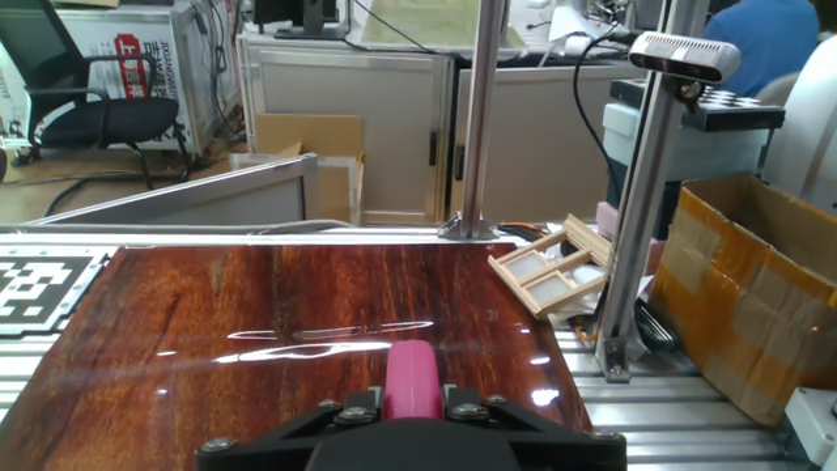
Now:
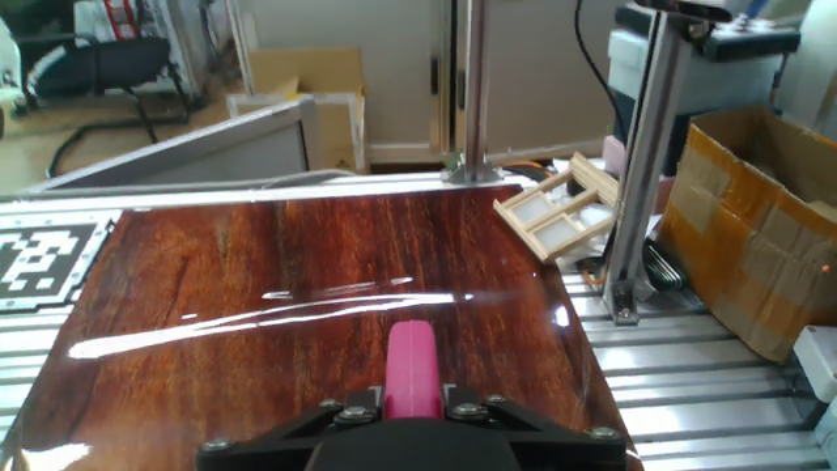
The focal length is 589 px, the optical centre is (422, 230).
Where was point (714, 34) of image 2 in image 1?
[704, 105]
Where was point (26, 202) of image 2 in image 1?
[24, 233]
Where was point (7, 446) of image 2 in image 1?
out of view
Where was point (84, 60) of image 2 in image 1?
[93, 114]
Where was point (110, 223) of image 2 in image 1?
[105, 257]
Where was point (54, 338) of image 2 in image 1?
[36, 364]
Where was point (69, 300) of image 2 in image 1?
[56, 328]
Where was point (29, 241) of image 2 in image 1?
[22, 270]
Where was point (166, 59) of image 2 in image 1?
[173, 119]
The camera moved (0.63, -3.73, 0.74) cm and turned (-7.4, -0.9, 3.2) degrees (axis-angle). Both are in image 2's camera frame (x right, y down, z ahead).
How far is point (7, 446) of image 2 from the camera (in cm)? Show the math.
In image 1: out of view, so can't triangulate
Depth by eye ~ 56.9 cm
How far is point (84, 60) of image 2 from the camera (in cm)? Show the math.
In image 1: (93, 114)
Lens distortion: small
With the camera's turn undone = (93, 114) rotated by (7.4, 0.9, -3.2) degrees = (86, 53)
Disparity in y = 53 - 60 = -7 px, too small to triangulate
Depth by eye ~ 248.9 cm
